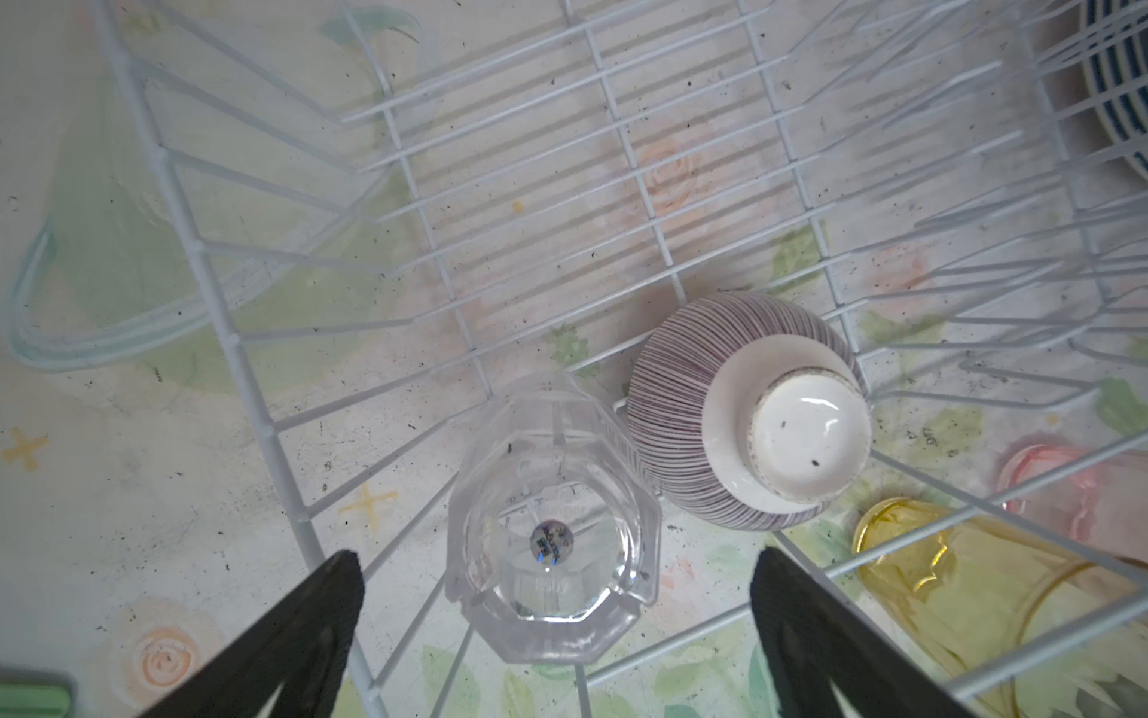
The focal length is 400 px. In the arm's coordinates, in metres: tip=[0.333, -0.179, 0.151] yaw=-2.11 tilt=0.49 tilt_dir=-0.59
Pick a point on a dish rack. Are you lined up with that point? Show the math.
Dish rack: pixel (863, 158)
Where the gripper would land: (553, 529)
Error right in the image ≈ 0.186 m
Error up in the image ≈ 0.158 m
Image right, in the arm's axes = (cos(yaw), sin(yaw)) = (cos(-2.11), sin(-2.11)) = (-0.513, -0.858)
Image up, in the arm's axes = (-sin(yaw), cos(yaw)) = (0.858, -0.513)
Move = error right · image right + error up · image up = 0.186 · (-0.513, -0.858) + 0.158 · (0.858, -0.513) = (0.040, -0.241) m
Goal = tip + move = (0.333, -0.179) + (0.040, -0.241) = (0.373, -0.420) m
Distance to move = √(0.040² + (-0.241)²) = 0.244 m
Lined up (within 0.02 m)? 0.244 ≥ 0.02, so no
